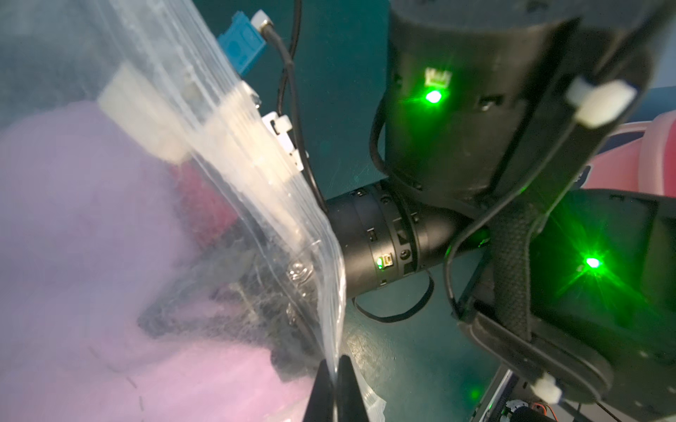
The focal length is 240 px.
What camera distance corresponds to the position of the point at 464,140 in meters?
0.072

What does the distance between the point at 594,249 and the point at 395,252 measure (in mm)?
76

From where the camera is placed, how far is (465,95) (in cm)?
6.4

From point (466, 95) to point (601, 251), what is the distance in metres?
0.082

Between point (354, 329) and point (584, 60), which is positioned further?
point (354, 329)

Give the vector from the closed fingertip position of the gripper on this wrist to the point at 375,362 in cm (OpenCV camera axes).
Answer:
(4.8, 11.3, 18.9)

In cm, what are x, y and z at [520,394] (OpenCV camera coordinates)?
(27.1, 24.1, 34.3)

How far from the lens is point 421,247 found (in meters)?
0.122

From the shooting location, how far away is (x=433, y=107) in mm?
70

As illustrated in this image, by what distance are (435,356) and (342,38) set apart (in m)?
0.419

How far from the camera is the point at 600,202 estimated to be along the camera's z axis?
0.322ft

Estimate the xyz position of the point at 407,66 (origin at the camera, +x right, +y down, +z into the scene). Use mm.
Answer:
(21, -40, 67)

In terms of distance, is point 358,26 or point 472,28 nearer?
point 472,28

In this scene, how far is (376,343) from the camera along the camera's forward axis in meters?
0.288

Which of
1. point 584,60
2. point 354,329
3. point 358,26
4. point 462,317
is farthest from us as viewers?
point 358,26

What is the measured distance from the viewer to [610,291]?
84 millimetres

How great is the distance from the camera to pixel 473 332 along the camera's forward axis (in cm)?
11.1

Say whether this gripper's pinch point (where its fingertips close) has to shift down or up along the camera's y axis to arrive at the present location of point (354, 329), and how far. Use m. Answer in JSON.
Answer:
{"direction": "down", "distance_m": 0.074}

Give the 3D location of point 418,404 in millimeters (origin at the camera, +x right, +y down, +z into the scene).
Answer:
(106, 221, 299)

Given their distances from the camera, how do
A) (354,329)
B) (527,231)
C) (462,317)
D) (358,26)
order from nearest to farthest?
(527,231)
(462,317)
(354,329)
(358,26)

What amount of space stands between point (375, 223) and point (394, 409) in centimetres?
27.4

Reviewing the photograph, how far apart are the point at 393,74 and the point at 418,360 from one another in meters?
0.328

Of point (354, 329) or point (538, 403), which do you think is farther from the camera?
point (538, 403)

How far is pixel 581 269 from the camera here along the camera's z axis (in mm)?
91

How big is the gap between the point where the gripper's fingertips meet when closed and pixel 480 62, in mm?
100

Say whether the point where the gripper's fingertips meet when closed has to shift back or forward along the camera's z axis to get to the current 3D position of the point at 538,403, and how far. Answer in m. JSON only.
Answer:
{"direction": "forward", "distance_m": 0.247}

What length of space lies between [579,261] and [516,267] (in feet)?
0.090
